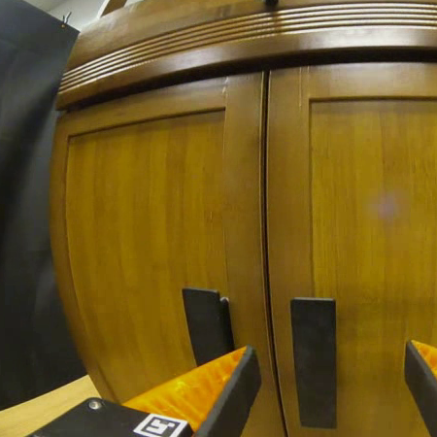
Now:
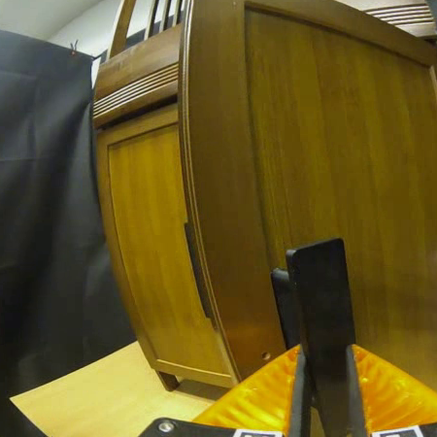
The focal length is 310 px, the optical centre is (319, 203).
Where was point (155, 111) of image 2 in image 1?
[144, 93]
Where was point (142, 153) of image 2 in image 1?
[117, 152]
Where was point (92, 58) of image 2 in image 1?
[78, 32]
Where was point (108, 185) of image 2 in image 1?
[62, 193]
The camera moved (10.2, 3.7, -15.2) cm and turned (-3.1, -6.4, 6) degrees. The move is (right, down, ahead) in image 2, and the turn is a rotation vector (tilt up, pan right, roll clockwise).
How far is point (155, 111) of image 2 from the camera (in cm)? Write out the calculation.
Match in image 1: (144, 93)
Lens distortion: too large to triangulate
Depth by eye ≈ 42.4 cm
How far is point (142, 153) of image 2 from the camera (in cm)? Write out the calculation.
Match in image 1: (117, 152)
Lens distortion: too large to triangulate
Depth by eye ≈ 44.5 cm
